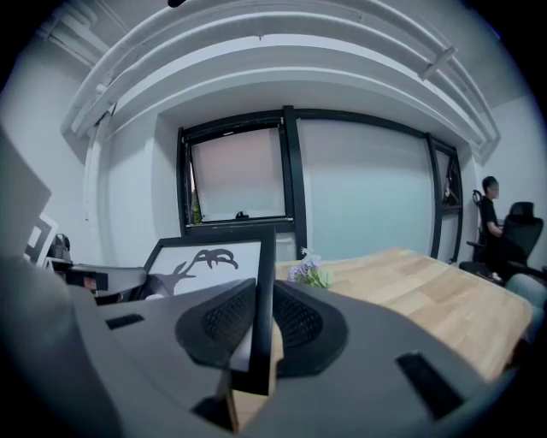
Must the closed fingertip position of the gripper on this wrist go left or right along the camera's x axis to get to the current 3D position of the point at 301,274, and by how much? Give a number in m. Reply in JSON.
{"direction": "right", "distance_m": 0.122}

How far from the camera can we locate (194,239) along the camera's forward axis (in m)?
0.155

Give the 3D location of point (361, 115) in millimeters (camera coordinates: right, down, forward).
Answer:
(835, -905, 806)

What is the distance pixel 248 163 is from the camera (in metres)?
1.009

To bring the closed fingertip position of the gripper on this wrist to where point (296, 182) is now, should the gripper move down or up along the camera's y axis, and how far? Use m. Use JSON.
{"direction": "up", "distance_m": 0.293}

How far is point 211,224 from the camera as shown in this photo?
95.3 centimetres

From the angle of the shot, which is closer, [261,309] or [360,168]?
[261,309]

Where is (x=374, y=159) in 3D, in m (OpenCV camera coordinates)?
(0.946, -0.519, 0.884)

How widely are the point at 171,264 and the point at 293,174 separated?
836 mm

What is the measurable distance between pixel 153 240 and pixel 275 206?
0.947 m

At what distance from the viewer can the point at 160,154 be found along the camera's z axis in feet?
2.297

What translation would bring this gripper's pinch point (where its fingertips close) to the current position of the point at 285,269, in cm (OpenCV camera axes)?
(9.0, 17.8, 44.6)

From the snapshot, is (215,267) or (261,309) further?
(215,267)

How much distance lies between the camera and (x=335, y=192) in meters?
0.939

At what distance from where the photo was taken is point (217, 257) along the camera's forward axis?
5.44 inches

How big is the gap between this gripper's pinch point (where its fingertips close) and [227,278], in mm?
39

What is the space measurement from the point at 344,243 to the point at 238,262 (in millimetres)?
1089

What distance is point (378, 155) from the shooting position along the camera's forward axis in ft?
2.877

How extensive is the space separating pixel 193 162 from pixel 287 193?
0.868 meters

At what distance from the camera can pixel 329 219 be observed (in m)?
0.960

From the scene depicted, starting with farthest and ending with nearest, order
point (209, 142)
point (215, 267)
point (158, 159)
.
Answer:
point (209, 142)
point (158, 159)
point (215, 267)

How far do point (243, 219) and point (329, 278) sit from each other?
83.8cm

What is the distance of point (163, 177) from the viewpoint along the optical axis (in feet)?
2.473

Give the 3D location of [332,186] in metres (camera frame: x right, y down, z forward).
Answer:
(0.509, -0.255, 0.937)

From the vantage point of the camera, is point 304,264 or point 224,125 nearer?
point 304,264

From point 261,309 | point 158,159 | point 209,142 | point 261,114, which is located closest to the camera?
point 261,309
